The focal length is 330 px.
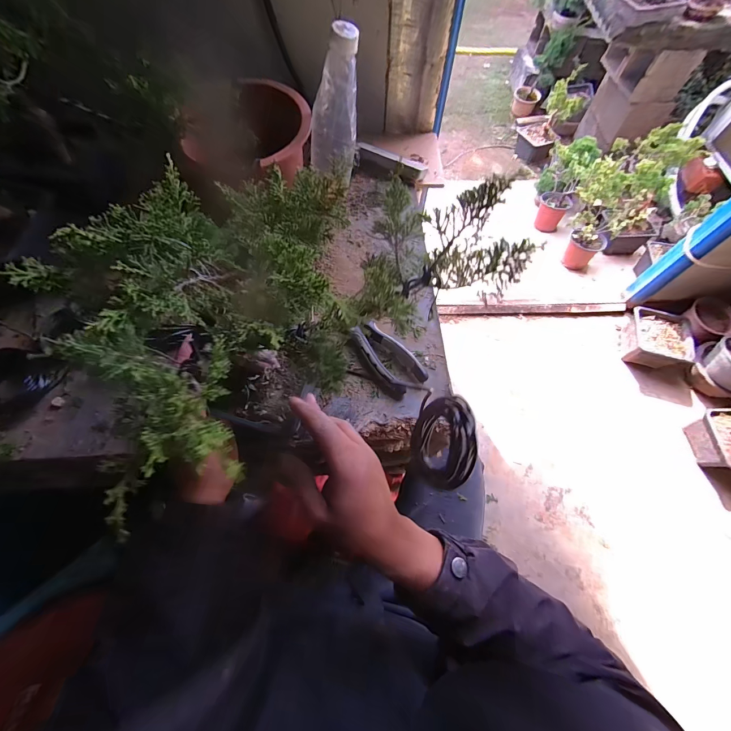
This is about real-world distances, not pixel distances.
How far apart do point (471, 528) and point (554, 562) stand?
529 millimetres

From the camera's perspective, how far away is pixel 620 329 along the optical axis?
114.8cm

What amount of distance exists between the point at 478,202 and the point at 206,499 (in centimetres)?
176.0

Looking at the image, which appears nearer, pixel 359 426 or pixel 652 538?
pixel 359 426

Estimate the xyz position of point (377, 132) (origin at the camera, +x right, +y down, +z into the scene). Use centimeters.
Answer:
(2.3, -47.2, 65.9)

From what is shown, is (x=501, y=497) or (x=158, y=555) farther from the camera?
(x=501, y=497)

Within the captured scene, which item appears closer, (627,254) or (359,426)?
(359,426)

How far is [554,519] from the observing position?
2.968 feet

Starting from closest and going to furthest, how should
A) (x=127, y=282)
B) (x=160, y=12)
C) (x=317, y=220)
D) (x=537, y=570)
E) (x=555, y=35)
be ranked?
(x=127, y=282), (x=317, y=220), (x=160, y=12), (x=537, y=570), (x=555, y=35)

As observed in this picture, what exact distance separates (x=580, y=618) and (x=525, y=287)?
40.73 inches

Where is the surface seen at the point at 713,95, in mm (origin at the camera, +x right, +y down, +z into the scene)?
(1437, -1115, 1344)

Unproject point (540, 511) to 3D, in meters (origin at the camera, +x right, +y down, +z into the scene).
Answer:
(0.488, 0.407, 0.910)

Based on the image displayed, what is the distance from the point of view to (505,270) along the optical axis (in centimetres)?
130.2

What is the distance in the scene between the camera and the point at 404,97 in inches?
23.59

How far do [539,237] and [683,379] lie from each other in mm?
747

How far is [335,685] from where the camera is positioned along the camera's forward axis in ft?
0.876

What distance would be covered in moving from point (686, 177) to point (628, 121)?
0.380 m

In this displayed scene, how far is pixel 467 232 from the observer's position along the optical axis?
4.942ft

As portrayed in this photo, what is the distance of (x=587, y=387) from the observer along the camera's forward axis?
1.183 m

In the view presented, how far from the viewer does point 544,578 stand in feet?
2.771

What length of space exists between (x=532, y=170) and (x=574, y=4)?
826 millimetres

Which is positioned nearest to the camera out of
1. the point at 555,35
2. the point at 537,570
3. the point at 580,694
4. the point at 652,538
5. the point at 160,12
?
the point at 580,694

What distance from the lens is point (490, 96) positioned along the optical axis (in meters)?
2.081
